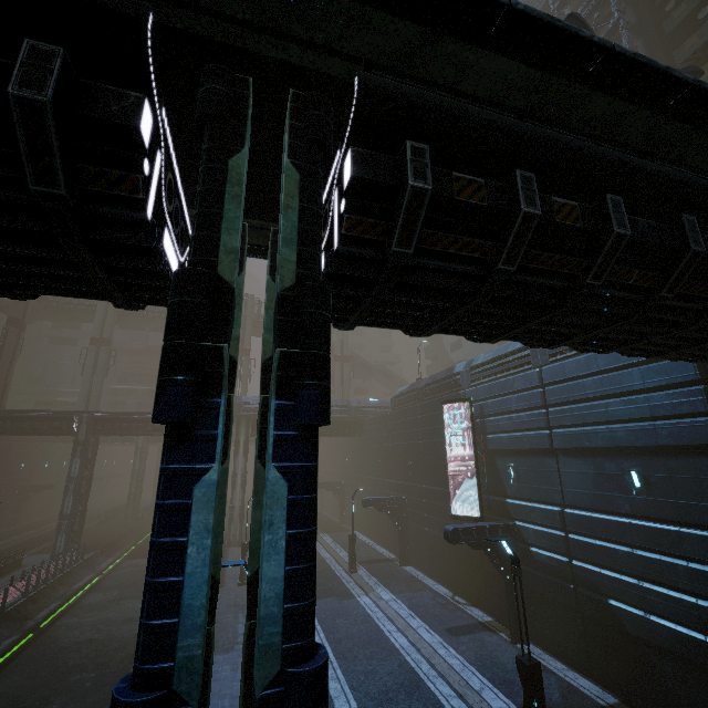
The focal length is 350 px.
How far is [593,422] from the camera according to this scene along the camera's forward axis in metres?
13.6

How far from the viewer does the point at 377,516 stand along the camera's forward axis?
3362cm

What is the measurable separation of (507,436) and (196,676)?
59.3ft

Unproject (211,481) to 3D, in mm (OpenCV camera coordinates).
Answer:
(-1072, 964, 2670)

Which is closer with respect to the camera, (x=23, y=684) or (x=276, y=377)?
(x=276, y=377)

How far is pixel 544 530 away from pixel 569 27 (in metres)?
17.3

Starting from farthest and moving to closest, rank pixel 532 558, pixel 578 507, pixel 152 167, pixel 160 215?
pixel 532 558, pixel 578 507, pixel 160 215, pixel 152 167

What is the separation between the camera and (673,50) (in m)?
25.0

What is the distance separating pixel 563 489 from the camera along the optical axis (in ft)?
48.8

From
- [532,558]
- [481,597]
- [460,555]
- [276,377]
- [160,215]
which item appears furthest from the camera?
[460,555]

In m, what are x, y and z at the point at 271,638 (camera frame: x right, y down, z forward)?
(-0.59, 2.03, 2.52)

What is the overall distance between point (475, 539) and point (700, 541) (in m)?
8.07

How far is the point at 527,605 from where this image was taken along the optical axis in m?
16.3

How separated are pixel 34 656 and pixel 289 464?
81.5 ft

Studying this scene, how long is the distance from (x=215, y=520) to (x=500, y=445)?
59.9 ft

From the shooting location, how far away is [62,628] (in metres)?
19.9

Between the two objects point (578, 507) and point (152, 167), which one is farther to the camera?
point (578, 507)

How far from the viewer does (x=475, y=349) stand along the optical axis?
44250 mm

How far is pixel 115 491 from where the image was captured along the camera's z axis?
79125mm

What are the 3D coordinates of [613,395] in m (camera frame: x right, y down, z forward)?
(9.54, 1.53, 13.02)

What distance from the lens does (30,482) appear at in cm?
4725

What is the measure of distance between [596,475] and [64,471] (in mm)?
71892

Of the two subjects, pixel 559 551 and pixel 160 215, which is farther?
pixel 559 551
